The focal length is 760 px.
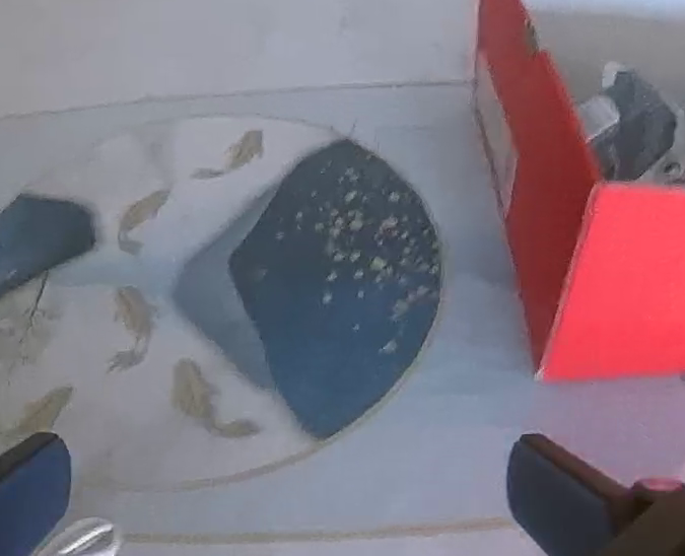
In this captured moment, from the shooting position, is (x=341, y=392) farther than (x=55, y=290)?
No

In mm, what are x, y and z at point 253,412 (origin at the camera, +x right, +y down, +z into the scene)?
(-36, 55, 307)

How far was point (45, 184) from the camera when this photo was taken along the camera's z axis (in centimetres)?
41.3

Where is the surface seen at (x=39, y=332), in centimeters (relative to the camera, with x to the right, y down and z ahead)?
(-14.4, 2.6, 33.9)

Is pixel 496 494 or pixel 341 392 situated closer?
pixel 496 494

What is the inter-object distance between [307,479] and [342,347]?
6.6 centimetres

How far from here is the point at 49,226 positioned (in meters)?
0.389

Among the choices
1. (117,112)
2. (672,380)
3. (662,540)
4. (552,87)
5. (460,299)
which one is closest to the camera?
(662,540)

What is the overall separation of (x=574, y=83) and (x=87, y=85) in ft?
1.049

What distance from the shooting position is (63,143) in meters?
0.441

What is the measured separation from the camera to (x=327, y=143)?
1.404ft

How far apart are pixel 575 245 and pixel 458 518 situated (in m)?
0.109

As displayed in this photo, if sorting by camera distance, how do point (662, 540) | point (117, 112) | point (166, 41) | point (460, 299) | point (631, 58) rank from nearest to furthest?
point (662, 540) → point (460, 299) → point (631, 58) → point (117, 112) → point (166, 41)

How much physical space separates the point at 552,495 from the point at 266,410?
207 millimetres

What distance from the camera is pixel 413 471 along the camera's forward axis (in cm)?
28.6

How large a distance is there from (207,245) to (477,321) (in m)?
0.139

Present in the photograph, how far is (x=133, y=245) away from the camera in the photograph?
37.7 centimetres

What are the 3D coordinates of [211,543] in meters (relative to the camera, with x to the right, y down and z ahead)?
(-0.048, 0.099, 0.266)

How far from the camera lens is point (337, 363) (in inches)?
12.75

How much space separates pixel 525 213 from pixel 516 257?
0.032m

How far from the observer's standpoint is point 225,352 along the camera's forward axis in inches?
12.94

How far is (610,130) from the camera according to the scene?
0.331 meters

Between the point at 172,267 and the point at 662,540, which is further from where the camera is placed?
the point at 172,267
